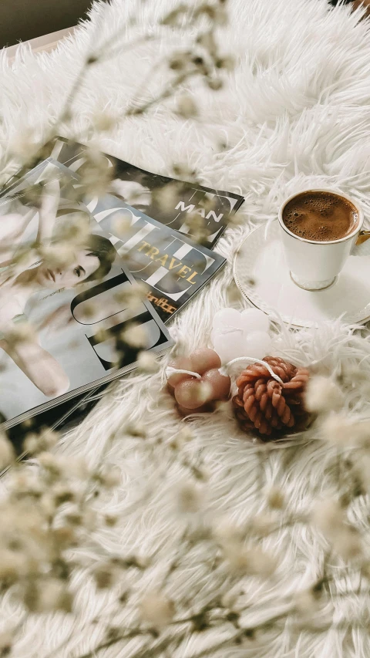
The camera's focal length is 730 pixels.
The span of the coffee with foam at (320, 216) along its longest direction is 5.7 cm.
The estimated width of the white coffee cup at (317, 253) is 5.2 cm.
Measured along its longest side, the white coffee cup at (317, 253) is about 7.6 cm.
